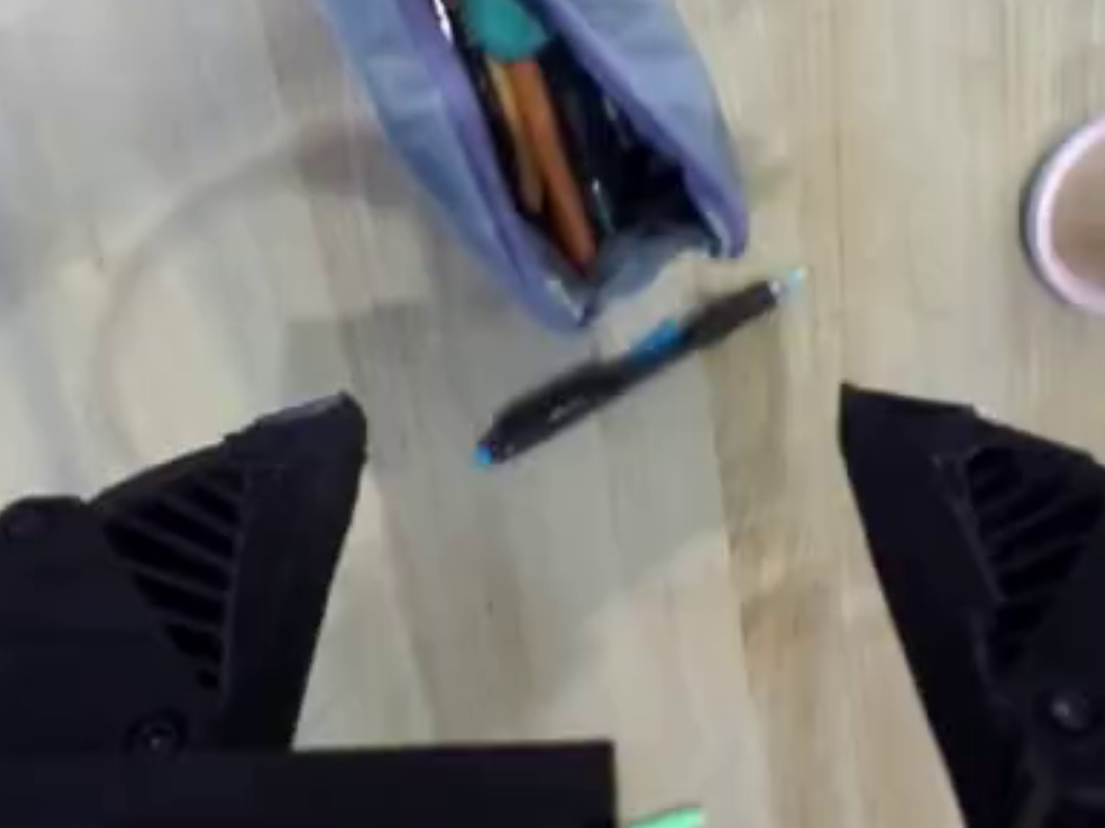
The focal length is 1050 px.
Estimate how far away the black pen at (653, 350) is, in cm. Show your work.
Real size ≈ 14.5 cm
Opposite edges: (475, 452), (796, 270)
Size in pixels = √((796 - 475)² + (452 - 270)²) = 369 px
Distance = focal length × real size / size in pixels = 1050 × 14.5 / 369 = 41.3 cm
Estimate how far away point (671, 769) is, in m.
0.46
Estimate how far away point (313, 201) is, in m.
0.38
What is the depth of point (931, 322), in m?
0.43
